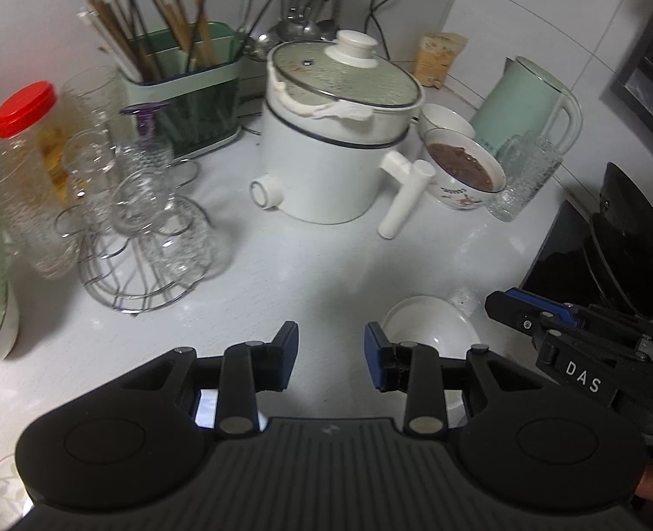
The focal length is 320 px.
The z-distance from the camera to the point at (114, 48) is 229 millimetres.
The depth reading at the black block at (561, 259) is 483 millimetres.
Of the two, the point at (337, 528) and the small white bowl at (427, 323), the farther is the small white bowl at (427, 323).
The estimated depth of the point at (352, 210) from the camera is 402 millimetres.
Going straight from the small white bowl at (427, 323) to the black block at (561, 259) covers 362 millimetres.
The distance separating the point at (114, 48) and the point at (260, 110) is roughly 316 millimetres.
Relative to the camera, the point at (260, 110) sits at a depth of 521 millimetres.
